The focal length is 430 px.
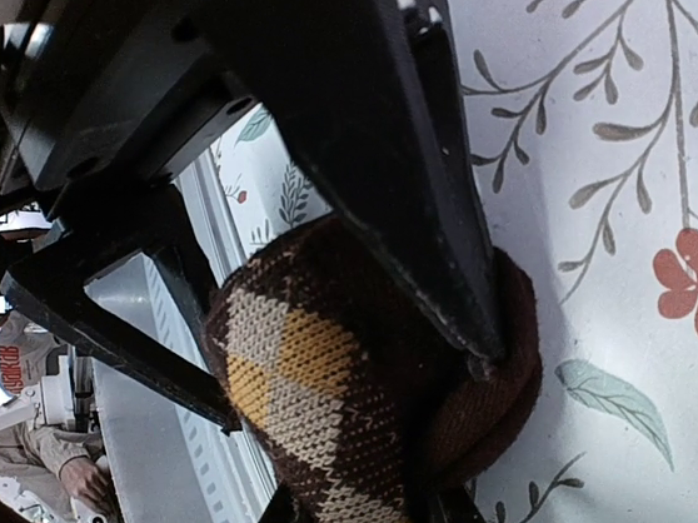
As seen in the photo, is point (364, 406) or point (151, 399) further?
point (151, 399)

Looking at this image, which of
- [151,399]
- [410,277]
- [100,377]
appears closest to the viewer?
[410,277]

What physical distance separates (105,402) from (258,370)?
0.533 m

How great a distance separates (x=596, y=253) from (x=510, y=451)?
47 millimetres

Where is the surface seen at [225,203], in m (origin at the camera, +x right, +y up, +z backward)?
(-0.059, 0.027, -0.196)

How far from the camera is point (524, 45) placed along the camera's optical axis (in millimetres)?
85

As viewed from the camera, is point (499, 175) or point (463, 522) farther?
point (499, 175)

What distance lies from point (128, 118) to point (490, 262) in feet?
0.238

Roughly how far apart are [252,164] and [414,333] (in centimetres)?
12.6

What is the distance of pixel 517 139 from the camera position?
87 mm

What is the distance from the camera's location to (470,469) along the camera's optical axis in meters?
0.071

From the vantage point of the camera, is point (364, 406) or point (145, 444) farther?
point (145, 444)

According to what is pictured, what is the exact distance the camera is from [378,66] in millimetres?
42

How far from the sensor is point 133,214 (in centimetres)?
11.8

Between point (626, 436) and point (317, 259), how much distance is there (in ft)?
0.232

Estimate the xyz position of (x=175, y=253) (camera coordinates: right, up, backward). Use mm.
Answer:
(-55, 2, -128)

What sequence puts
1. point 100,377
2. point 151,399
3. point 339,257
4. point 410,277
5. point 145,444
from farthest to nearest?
point 100,377
point 145,444
point 151,399
point 339,257
point 410,277

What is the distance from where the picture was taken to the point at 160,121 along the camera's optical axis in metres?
0.099

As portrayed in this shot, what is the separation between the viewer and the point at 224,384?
0.267 feet

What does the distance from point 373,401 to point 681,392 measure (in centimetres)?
5.8

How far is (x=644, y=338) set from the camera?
6.6 cm

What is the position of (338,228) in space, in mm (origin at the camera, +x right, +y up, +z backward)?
(-2, 7, -84)

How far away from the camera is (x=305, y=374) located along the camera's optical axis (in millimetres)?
73
